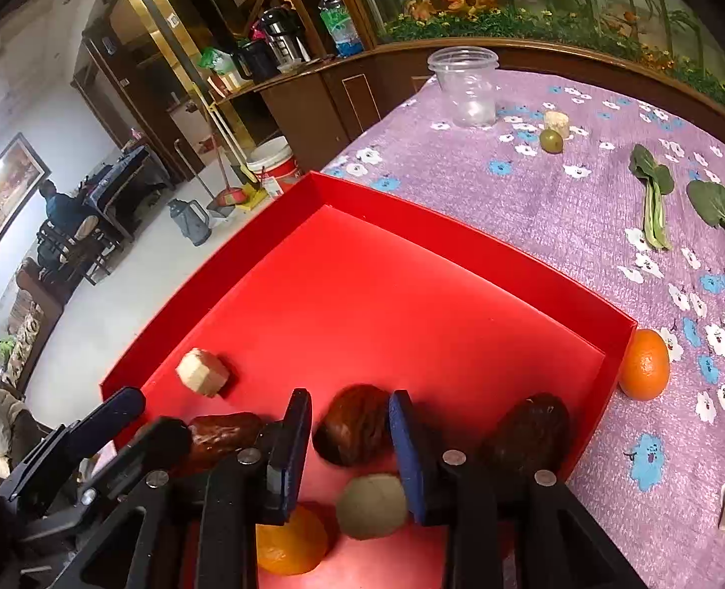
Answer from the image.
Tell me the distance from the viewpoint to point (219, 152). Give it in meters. About 2.046 m.
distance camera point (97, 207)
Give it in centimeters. About 215.1 cm.
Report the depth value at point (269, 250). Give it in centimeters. About 22.7 cm.
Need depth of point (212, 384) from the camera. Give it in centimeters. About 15.5 cm.
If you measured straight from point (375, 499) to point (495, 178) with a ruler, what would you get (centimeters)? About 24.0 cm.
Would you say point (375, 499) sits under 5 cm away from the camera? No.
